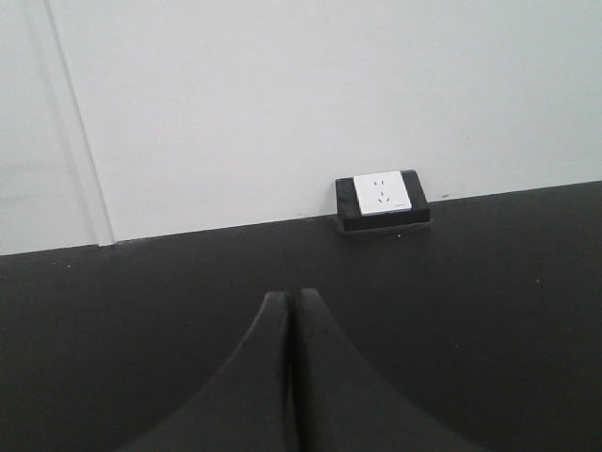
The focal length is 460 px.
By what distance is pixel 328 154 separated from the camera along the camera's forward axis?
838 mm

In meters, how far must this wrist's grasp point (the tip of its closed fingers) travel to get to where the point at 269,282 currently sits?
0.543

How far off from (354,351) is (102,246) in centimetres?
85.2

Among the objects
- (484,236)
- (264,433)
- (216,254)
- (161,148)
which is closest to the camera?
(264,433)

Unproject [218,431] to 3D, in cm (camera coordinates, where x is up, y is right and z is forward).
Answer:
(-3.0, -0.9, 6.1)

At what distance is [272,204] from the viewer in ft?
2.840

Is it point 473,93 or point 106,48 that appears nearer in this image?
point 106,48

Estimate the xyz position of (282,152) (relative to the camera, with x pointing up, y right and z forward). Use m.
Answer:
(0.094, -0.014, 0.832)

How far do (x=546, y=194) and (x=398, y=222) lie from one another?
0.949 feet

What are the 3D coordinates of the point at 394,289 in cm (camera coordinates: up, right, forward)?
(-11.0, 13.4, 60.0)

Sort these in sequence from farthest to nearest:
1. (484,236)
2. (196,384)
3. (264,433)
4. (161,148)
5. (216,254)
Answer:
(161,148) → (216,254) → (484,236) → (196,384) → (264,433)

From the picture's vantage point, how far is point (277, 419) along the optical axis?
0.213ft

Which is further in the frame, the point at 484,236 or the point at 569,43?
the point at 569,43

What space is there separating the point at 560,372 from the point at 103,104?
2.432 ft

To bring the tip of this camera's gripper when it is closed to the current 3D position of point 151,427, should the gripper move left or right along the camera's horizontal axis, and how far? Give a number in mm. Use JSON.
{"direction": "left", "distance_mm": 127}

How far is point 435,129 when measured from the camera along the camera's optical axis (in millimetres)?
831

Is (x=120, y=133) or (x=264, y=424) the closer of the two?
(x=264, y=424)

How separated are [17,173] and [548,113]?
3.094 feet

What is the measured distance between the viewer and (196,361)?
0.512 meters

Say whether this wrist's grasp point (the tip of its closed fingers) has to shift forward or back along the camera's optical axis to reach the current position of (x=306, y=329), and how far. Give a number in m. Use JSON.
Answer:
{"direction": "back", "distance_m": 0.025}

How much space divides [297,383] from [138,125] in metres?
0.767

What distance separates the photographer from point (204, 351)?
20.69 inches

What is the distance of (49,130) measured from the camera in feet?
2.613

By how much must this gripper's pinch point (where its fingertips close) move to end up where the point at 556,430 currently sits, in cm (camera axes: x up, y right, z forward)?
(-15.1, 21.2, 25.2)

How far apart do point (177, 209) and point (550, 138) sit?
69.3 centimetres

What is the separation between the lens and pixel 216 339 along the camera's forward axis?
1.787 ft

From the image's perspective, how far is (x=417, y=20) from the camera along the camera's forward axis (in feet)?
2.506
